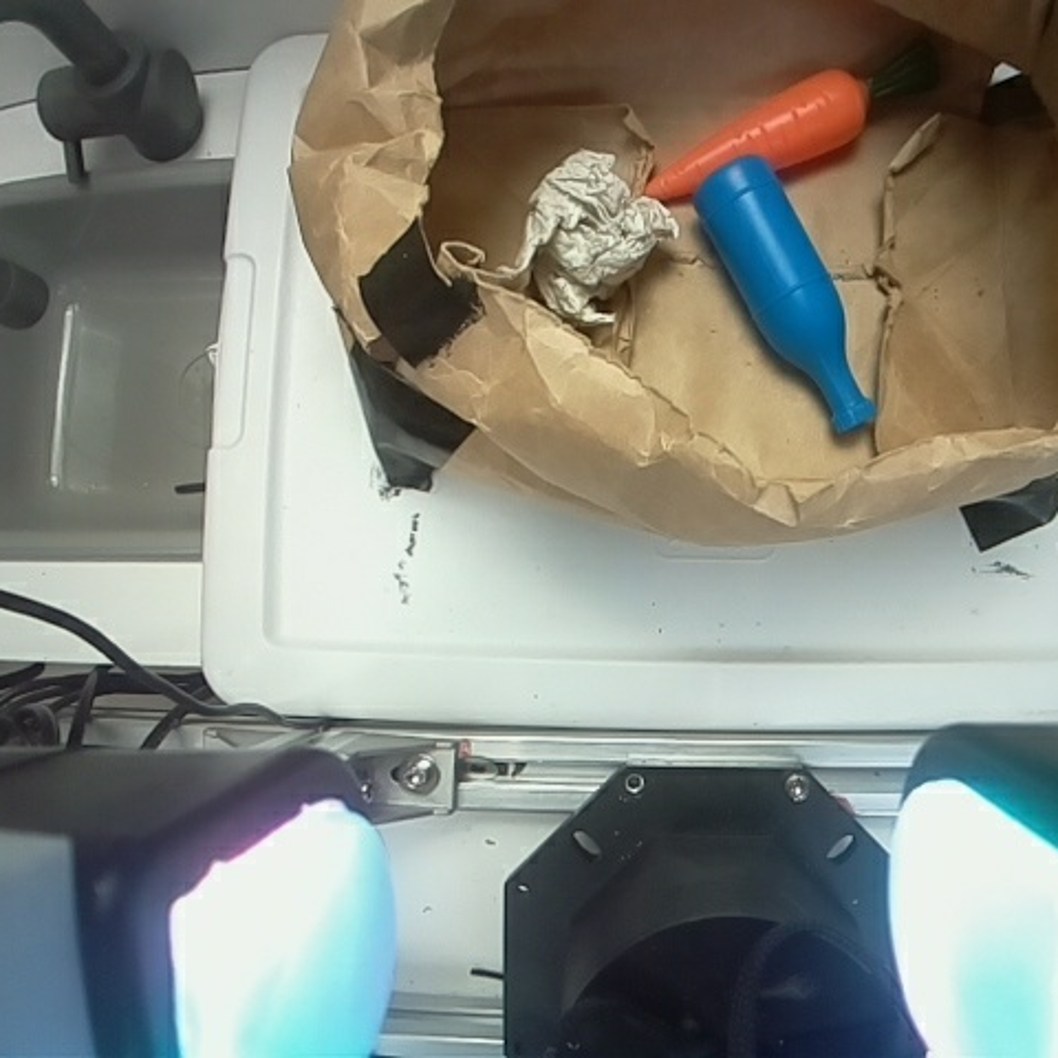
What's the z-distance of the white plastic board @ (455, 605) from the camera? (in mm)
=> Approximately 289 millimeters.
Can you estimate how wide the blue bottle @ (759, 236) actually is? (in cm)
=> Approximately 3 centimeters.
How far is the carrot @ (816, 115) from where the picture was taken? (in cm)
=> The carrot @ (816, 115) sits about 28 centimeters away.
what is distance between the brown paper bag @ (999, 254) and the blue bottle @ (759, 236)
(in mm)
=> That's roughly 108 millimeters.
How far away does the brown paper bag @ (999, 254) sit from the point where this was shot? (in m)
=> 0.29 meters from the camera.
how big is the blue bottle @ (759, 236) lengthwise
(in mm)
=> Roughly 110 millimeters at its longest.
